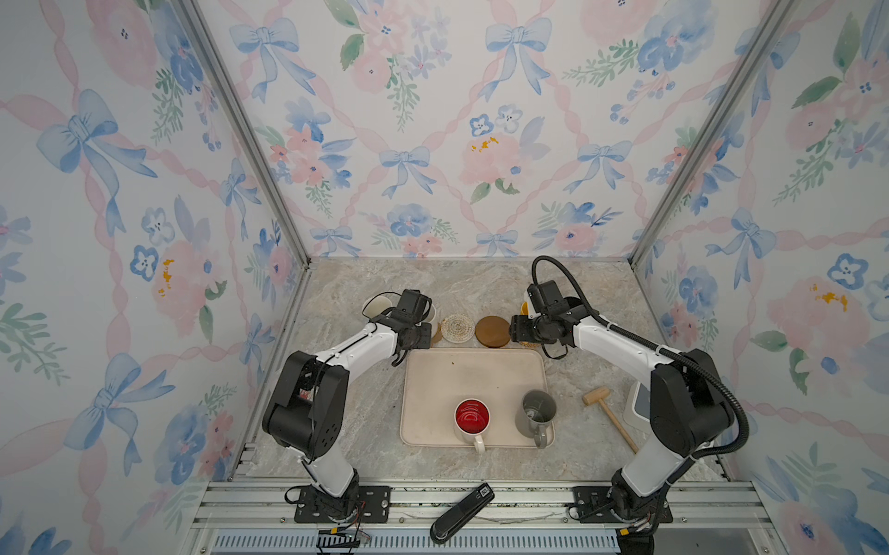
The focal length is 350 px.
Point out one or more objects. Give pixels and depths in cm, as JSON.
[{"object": "grey mug", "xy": [535, 409], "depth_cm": 87.4}, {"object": "multicolour woven rope coaster", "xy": [456, 329], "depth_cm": 103.7}, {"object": "black handheld device", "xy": [480, 496], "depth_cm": 73.3}, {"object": "wooden mallet", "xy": [598, 394], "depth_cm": 90.1}, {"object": "red interior white mug", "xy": [472, 416], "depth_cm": 86.3}, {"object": "beige serving tray", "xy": [501, 378], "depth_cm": 95.9}]
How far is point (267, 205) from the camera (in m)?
1.041
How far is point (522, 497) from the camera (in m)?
0.771
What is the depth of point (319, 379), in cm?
47.5
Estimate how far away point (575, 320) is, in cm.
65.5
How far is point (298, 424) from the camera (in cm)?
47.3
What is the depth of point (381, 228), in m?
1.168
